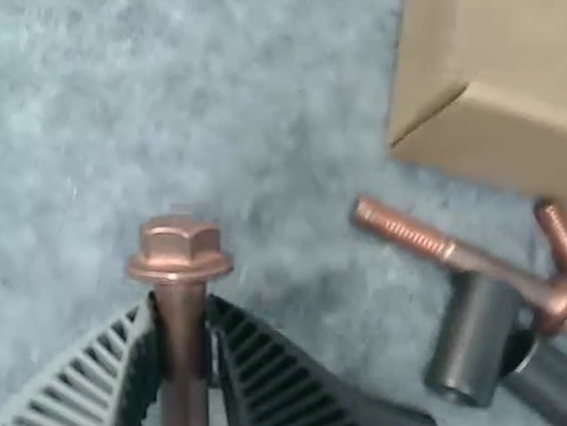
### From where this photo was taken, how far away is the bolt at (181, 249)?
11.5 cm.

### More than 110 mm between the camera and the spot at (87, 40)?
Yes.

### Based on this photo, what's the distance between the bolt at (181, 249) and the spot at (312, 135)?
6.2 cm.

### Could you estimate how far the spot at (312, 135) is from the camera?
16.4 cm.

